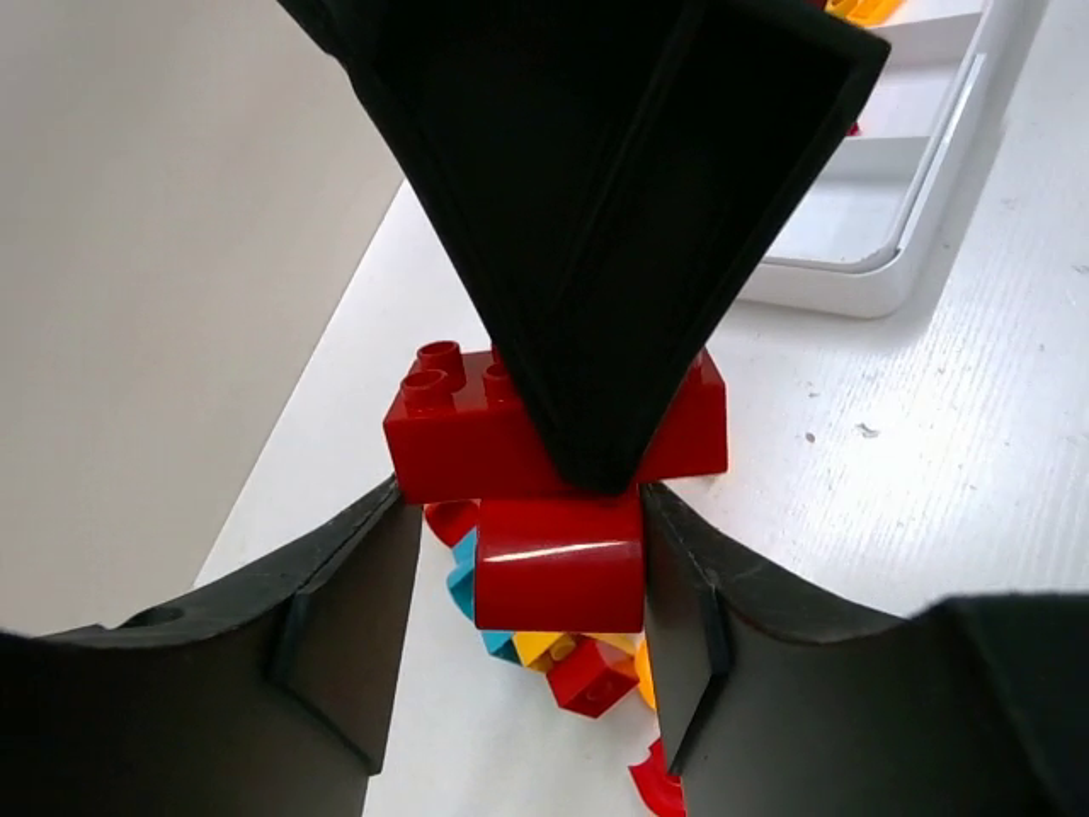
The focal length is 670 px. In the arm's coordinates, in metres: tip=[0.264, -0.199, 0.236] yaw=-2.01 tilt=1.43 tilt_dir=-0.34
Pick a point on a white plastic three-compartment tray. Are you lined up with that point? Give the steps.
White plastic three-compartment tray: at (875, 171)
Where the gripper would land if lowered vertically: (523, 490)
Offset right in the picture: about 0.092 m
Offset up in the picture: about 0.249 m
Picture right, in the arm's axes = (cos(yaw), sin(yaw)) = (cos(-2.01), sin(-2.01)) = (-0.425, -0.905)
Picture up, in the arm's axes = (-sin(yaw), cos(yaw)) = (0.905, -0.425)
Move = offset right * picture right + offset up * picture up = 0.092 * (-0.425, -0.905) + 0.249 * (0.905, -0.425) = (0.186, -0.189) m
Target = tip + move = (0.264, -0.199) + (0.186, -0.189) = (0.450, -0.388) m
Distance to move = sqrt(0.186^2 + (-0.189)^2) = 0.265 m
Lined up (within 0.02 m)? 0.265 >= 0.02, so no
